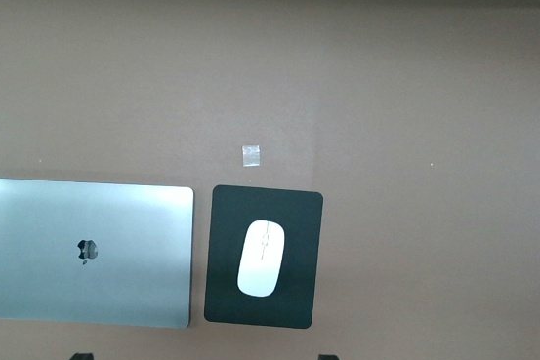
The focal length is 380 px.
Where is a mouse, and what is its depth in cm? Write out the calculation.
Location: (263, 246)
Endpoints: (254, 296), (268, 221)
Apparent span = sqrt((268 - 254)**2 + (296 - 221)**2) = 76 px
True span ~ 11.4 cm
Depth = focal length * true span / apparent span = 380 * 11.4 / 76 = 57.0 cm
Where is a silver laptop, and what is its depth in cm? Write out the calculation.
Location: (83, 251)
Endpoints: (86, 321), (93, 184)
Apparent span = sqrt((93 - 86)**2 + (321 - 184)**2) = 137 px
True span ~ 20.8 cm
Depth = focal length * true span / apparent span = 380 * 20.8 / 137 = 57.7 cm
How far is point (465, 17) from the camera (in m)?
0.535
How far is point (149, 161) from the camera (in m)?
0.560
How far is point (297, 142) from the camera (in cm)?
55.3
